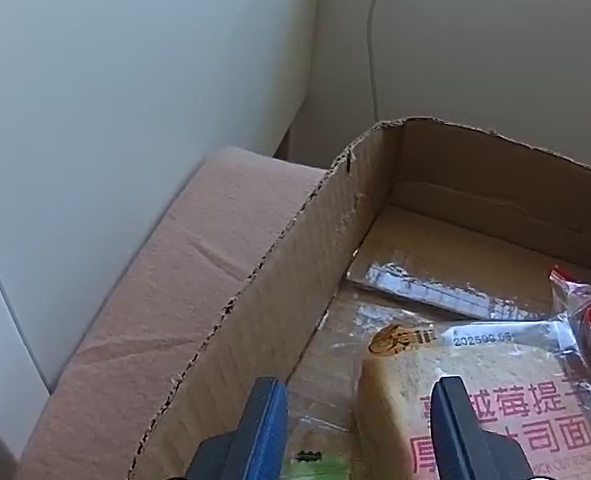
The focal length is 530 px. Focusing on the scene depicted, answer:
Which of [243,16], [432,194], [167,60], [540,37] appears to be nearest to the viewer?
[167,60]

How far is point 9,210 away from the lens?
0.569ft

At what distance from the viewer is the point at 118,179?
25.8cm

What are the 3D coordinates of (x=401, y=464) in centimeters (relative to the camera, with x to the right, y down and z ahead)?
(3.2, 7.0, 15.2)

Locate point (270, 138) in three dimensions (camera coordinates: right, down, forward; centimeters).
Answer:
(-2.9, -11.2, 58.2)

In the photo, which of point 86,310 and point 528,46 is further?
point 528,46

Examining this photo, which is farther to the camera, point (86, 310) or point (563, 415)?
point (86, 310)

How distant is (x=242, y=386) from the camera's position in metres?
0.180

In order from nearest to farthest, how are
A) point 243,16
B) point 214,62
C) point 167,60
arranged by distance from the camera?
point 167,60, point 214,62, point 243,16

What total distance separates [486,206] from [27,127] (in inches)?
9.70

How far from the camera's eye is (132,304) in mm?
253

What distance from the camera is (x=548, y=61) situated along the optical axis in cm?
63.1

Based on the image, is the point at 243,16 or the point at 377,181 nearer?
the point at 377,181

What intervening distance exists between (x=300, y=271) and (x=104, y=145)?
111mm

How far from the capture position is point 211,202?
1.063 ft

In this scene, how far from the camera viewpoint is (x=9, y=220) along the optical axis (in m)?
0.174

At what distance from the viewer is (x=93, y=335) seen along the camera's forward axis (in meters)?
0.237

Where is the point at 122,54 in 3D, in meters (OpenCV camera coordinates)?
(-0.083, -0.087, 0.232)

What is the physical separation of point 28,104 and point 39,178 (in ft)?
0.099

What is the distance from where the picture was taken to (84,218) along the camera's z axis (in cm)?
23.0

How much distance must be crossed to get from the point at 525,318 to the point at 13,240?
0.238 m

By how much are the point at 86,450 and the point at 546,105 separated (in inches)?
27.56

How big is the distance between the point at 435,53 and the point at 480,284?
0.490 metres
